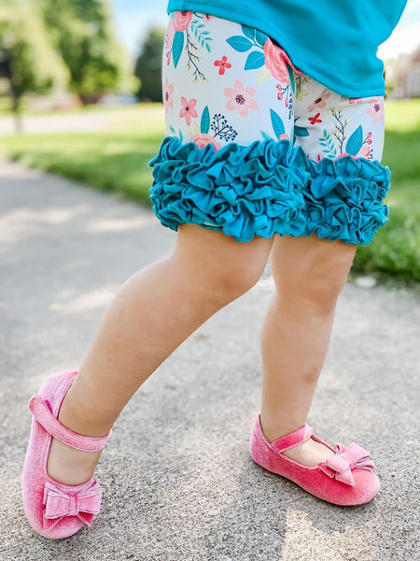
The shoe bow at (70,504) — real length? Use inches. 2 in
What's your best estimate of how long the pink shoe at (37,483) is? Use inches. 6 in
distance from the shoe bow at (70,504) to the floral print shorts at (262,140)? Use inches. 14 in
